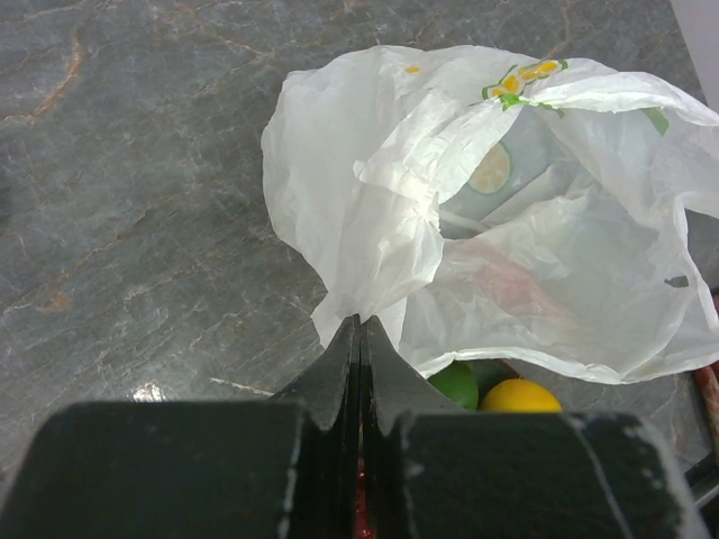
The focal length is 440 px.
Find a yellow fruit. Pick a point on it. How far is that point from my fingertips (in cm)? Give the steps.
Where the fingertips would meet: at (361, 326), depth ≈ 14.9 cm
Yellow fruit: at (515, 395), depth ≈ 39.7 cm
Ahead = object depth − fingertip depth = 39.7 − 14.9 = 24.8 cm
Right of the fingertips ≈ 13.7 cm
Down from the fingertips ≈ 9.5 cm
Straight-line distance = √(ahead² + right² + down²) = √(24.8² + 13.7² + 9.5²) = 29.9 cm
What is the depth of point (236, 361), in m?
0.385
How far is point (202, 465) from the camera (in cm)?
3.1
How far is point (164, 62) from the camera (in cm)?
39.4
